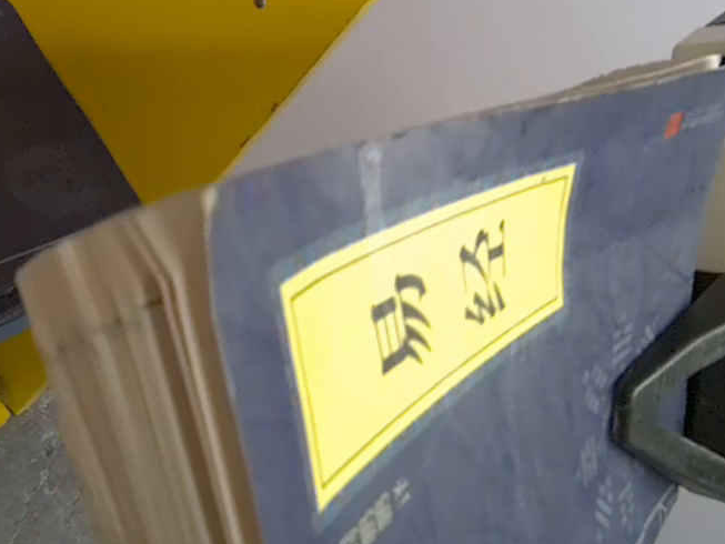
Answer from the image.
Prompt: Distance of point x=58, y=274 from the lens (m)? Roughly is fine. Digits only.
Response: 0.08

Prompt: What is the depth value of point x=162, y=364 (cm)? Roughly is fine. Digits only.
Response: 8

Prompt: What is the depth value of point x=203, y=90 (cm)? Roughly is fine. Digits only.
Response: 35

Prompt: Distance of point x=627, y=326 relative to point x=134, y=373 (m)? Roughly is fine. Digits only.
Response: 0.13

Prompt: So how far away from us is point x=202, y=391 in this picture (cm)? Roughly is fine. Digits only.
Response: 8

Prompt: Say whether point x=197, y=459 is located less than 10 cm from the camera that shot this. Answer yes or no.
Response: yes

